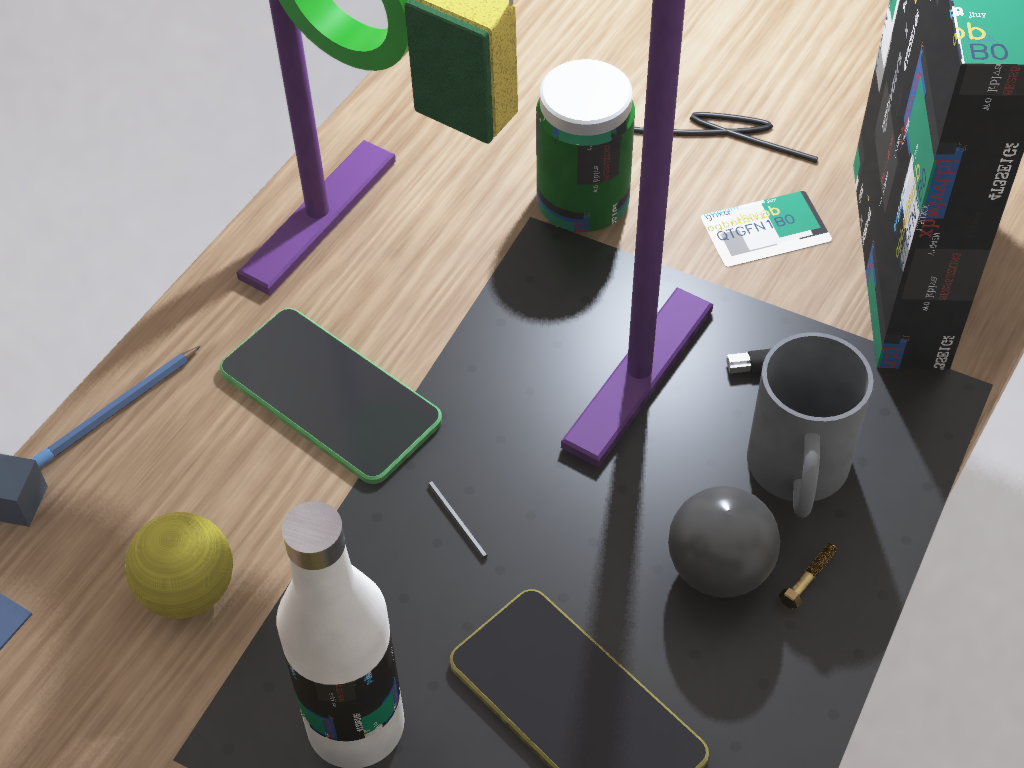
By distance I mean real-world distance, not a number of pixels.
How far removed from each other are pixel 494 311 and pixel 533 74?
250mm

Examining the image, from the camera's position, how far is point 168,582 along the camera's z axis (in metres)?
0.988

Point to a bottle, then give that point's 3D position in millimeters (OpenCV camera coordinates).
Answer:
(337, 644), at (-92, 138, 855)

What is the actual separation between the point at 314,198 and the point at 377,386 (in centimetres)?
16.5

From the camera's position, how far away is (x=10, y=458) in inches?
42.20

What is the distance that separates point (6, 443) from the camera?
222.8 centimetres

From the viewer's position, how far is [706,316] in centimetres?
116.7

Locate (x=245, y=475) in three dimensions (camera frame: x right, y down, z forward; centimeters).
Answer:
(-18.1, 6.2, 110.0)

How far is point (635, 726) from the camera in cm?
97.9

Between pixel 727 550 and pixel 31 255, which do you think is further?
pixel 31 255

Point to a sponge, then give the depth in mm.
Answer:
[464, 63], 948 mm

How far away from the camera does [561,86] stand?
1.149 metres

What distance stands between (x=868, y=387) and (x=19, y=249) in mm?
1727

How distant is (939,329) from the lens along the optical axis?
1106 millimetres

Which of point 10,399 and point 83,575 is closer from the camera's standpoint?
point 83,575

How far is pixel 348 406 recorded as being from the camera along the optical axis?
1122mm

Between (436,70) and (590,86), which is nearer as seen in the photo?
(436,70)

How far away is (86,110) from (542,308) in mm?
1640

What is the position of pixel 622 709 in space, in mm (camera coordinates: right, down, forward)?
(67, 198, 985)
